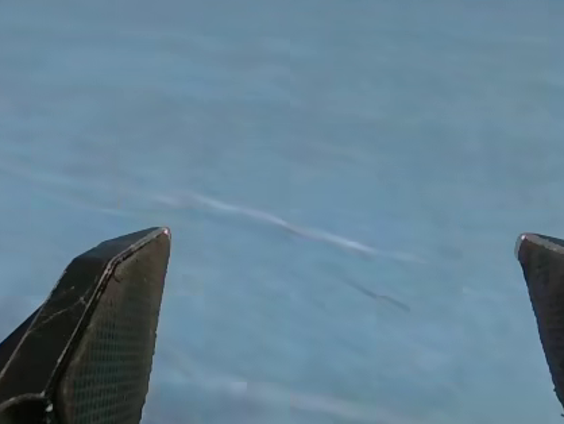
distance camera to the point at <103, 304> (millimeters) = 73
distance camera to the point at <19, 110> (millimeters) = 247
distance camera to the point at <105, 318> (millimeters) = 73
distance camera to the point at <219, 123> (millimeters) = 241
